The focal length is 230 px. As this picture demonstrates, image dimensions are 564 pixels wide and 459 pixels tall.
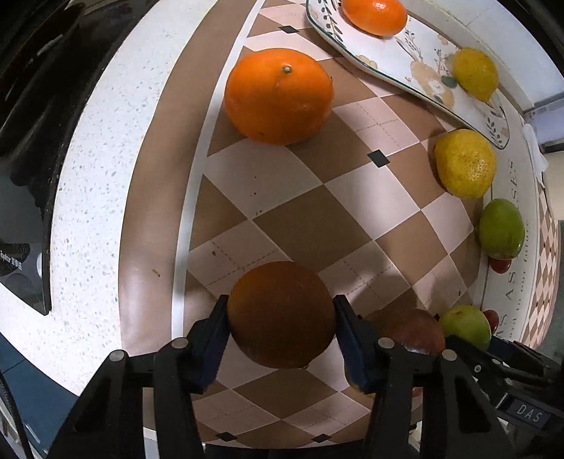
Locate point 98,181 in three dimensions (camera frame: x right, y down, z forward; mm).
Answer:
(-135, -38, 122)

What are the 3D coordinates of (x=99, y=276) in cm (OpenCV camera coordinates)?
(-13.2, 3.2, 12.0)

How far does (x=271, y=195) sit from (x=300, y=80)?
7.1 centimetres

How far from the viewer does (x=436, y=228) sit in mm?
154

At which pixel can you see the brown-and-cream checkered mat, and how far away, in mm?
(353, 219), 144 mm

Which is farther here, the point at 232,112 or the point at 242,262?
the point at 242,262

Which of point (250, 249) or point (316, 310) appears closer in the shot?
point (316, 310)

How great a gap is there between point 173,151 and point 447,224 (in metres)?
0.22

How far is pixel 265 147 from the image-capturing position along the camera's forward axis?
5.44 inches

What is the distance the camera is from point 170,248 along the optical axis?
12.8cm

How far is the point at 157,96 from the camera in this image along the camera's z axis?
130 mm

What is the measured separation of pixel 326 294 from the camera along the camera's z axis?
10.3cm

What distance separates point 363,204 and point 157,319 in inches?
6.26

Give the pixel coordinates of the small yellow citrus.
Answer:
(476, 74)

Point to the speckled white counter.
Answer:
(93,167)

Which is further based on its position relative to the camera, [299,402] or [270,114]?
[299,402]

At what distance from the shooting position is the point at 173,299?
12.7 centimetres

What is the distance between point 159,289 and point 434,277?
0.21 m

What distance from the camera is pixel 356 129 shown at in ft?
0.48

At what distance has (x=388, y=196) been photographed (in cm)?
14.9
